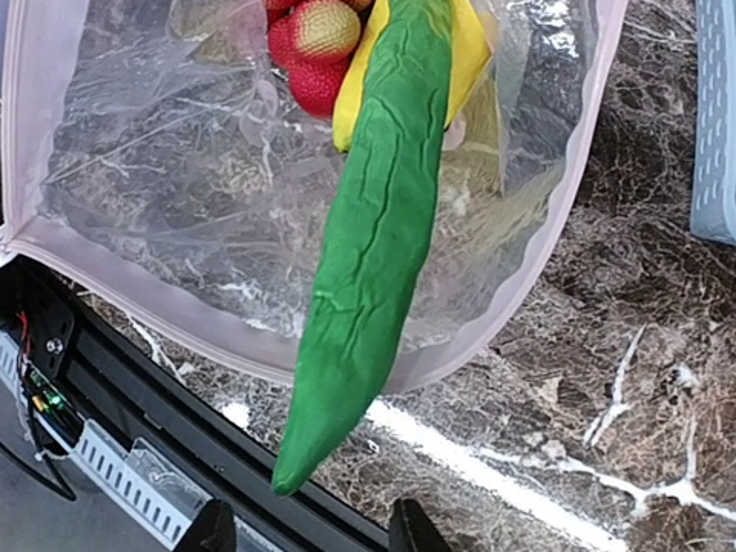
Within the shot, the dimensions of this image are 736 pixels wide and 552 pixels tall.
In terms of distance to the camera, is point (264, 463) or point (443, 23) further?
point (264, 463)

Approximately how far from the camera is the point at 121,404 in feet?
1.194

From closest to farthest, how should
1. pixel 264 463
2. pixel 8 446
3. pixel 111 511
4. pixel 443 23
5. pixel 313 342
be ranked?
pixel 313 342
pixel 443 23
pixel 264 463
pixel 111 511
pixel 8 446

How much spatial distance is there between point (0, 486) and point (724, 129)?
0.642 m

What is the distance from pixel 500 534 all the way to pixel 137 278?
250mm

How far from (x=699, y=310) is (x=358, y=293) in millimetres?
230

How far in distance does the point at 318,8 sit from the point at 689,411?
0.290 metres

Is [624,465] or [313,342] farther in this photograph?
[624,465]

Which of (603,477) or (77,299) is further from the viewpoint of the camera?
(77,299)

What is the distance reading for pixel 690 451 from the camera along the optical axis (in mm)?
248

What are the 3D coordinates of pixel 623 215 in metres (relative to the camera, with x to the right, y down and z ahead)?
(0.141, -0.032, 0.266)

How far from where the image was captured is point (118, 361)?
0.366 m

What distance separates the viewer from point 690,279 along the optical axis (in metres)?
0.253

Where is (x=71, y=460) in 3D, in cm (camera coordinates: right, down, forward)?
(-24.9, 16.2, 38.0)

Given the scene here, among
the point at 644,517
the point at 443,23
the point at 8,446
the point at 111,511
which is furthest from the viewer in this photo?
the point at 8,446

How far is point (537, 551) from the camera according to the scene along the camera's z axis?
0.889 feet

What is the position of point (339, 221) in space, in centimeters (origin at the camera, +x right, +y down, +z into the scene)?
(-0.7, -1.4, 13.2)

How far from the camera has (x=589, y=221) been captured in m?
0.273

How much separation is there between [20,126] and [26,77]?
1.4 centimetres

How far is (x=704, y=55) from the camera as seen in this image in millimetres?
230

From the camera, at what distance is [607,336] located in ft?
0.876

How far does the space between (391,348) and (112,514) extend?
37.4 centimetres

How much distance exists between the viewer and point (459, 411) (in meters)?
0.290
